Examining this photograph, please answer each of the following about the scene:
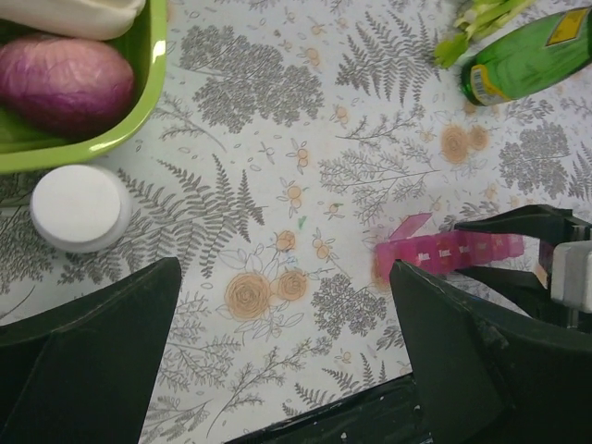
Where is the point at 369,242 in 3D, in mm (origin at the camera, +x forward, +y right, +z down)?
(356, 79, 17)

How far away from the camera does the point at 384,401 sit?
36.2cm

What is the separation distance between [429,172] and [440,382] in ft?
1.072

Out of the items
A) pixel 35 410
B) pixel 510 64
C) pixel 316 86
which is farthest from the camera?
pixel 510 64

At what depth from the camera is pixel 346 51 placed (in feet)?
1.155

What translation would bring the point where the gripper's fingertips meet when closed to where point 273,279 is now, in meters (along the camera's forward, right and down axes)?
(0.163, -0.012, 0.029)

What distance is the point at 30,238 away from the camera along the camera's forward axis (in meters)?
0.240

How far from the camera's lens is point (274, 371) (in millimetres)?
310

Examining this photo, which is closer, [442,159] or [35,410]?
[35,410]

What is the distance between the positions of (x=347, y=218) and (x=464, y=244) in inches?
5.26

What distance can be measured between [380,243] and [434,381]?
25.7cm

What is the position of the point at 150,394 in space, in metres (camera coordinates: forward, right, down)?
(0.120, -0.046, 0.057)

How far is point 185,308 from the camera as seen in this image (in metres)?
0.281

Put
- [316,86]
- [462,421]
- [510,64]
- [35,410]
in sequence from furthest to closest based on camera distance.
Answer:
[510,64] > [316,86] > [462,421] > [35,410]

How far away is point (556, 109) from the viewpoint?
49.6 cm

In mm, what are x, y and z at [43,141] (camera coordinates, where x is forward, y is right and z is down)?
(241, -165, -56)

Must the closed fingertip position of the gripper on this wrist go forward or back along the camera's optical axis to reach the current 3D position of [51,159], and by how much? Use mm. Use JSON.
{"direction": "forward", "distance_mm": 30}

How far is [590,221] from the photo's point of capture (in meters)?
0.521

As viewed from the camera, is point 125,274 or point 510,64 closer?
point 125,274

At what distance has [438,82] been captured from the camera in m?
0.403

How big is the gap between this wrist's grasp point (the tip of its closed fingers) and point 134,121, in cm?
12.0

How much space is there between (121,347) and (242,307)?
0.204 m

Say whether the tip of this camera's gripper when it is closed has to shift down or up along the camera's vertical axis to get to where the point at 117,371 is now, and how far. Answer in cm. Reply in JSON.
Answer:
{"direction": "down", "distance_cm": 2.1}

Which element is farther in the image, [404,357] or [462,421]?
[404,357]

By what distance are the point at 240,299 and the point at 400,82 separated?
27.4 cm

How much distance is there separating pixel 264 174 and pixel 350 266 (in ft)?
0.393

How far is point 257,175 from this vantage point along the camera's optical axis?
12.19 inches
